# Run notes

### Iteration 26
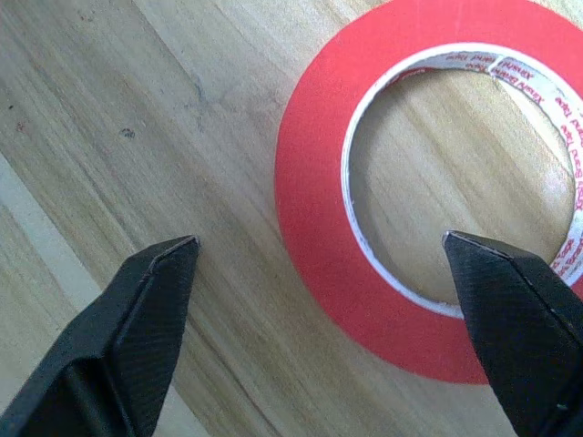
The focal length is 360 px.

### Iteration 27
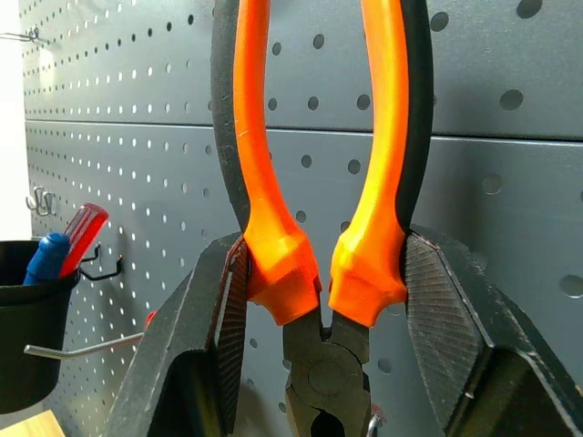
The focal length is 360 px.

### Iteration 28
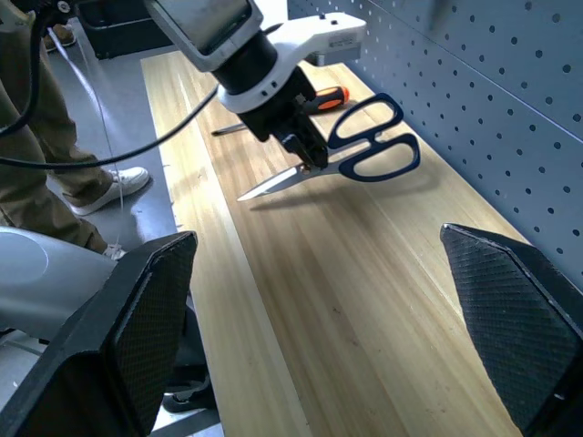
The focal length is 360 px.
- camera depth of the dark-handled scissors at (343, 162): 345 millimeters
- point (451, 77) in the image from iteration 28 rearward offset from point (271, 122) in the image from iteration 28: 57 millimeters
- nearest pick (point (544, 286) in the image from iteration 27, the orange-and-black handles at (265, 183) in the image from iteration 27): the orange-and-black handles at (265, 183) in the image from iteration 27
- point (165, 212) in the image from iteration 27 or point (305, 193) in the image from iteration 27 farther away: point (165, 212) in the image from iteration 27
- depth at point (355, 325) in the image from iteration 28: 273 millimeters
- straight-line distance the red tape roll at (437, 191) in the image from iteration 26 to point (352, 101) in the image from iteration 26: 38 millimeters
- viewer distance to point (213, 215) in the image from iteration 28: 357 millimeters
